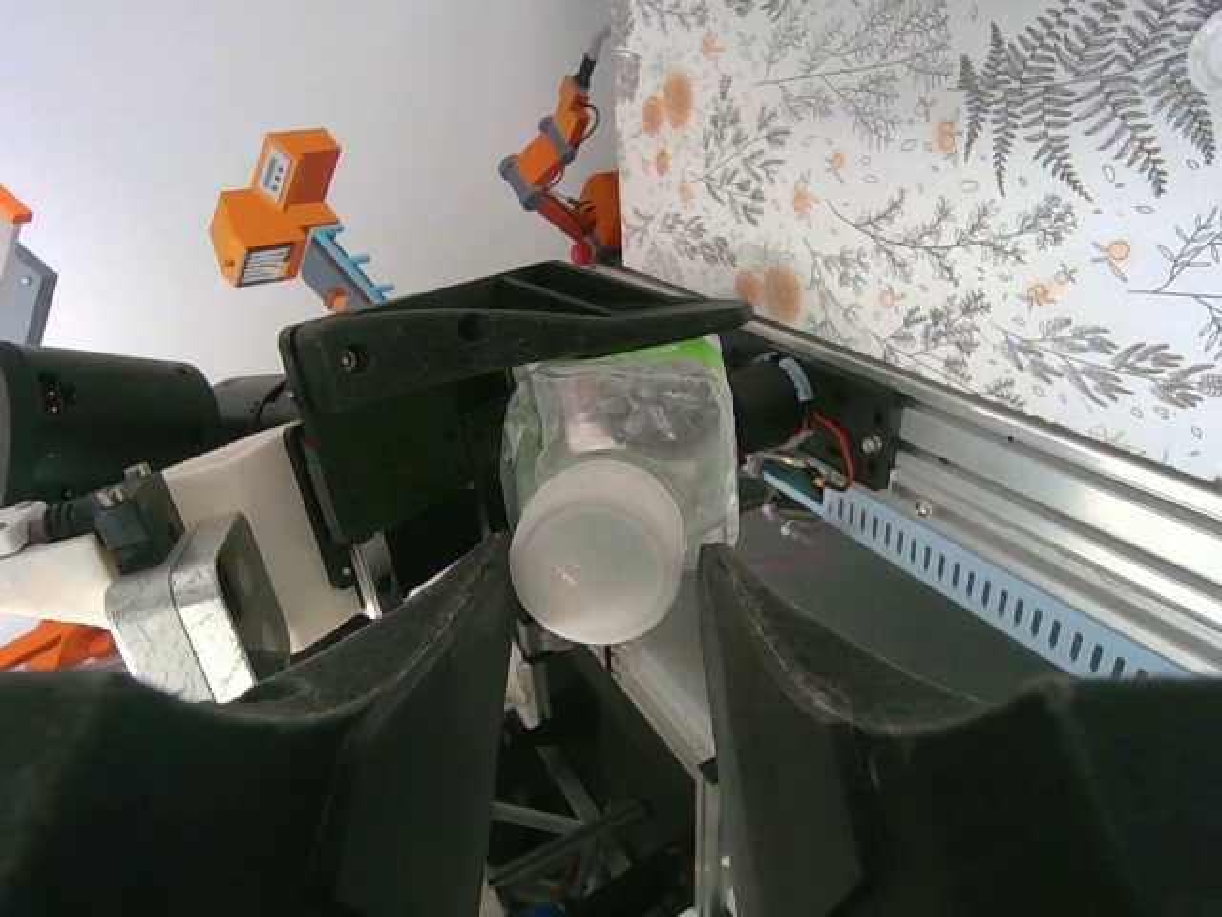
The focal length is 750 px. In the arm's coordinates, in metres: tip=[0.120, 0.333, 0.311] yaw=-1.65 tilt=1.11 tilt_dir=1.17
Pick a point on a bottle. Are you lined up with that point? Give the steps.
Bottle: at (621, 421)
Where the gripper would land if lowered vertically: (605, 552)
Gap right in the image: about -0.026 m (measured parallel to the ground, though from here the point appears right of the landing spot)
Gap up in the image: about 0.011 m
Image right, in the arm's axes = (cos(yaw), sin(yaw)) = (cos(-1.65), sin(-1.65)) = (-0.079, -0.997)
Image up, in the arm's axes = (-sin(yaw), cos(yaw)) = (0.997, -0.079)
Move = gap right * image right + gap up * image up = -0.026 * (-0.079, -0.997) + 0.011 * (0.997, -0.079) = (0.013, 0.025) m
New position = tip + move = (0.120, 0.333) + (0.013, 0.025) = (0.133, 0.358) m
Distance to move = sqrt(0.013^2 + 0.025^2) = 0.028 m
Lined up (within 0.02 m)? 0.028 >= 0.02, so no
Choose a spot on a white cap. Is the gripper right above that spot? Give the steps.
White cap: at (596, 554)
Where the gripper would land if lowered vertically: (605, 552)
Gap right in the image: about 0.007 m
Gap up in the image: about 0.006 m
Image right, in the arm's axes = (cos(yaw), sin(yaw)) = (cos(-1.65), sin(-1.65)) = (-0.079, -0.997)
Image up, in the arm's axes = (-sin(yaw), cos(yaw)) = (0.997, -0.079)
Move = gap right * image right + gap up * image up = 0.007 * (-0.079, -0.997) + 0.006 * (0.997, -0.079) = (0.005, -0.007) m
New position = tip + move = (0.120, 0.333) + (0.005, -0.007) = (0.125, 0.326) m
Distance to move = sqrt(0.005^2 + (-0.007)^2) = 0.009 m
Lined up (within 0.02 m)? 0.009 < 0.02, so yes
